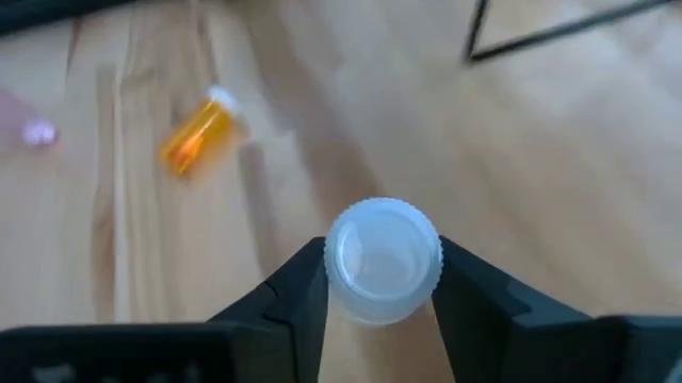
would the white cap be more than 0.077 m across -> no
